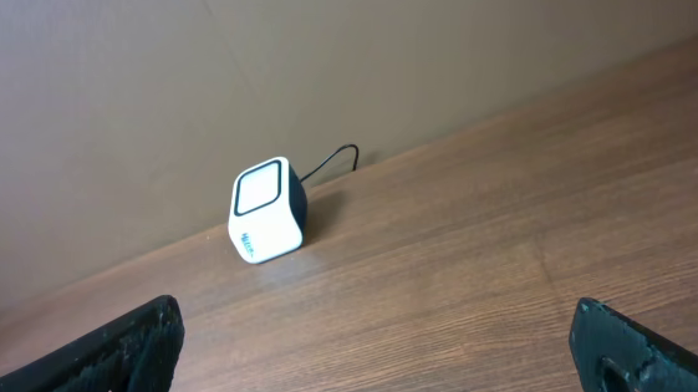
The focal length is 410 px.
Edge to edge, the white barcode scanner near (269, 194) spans 10.8 centimeters.
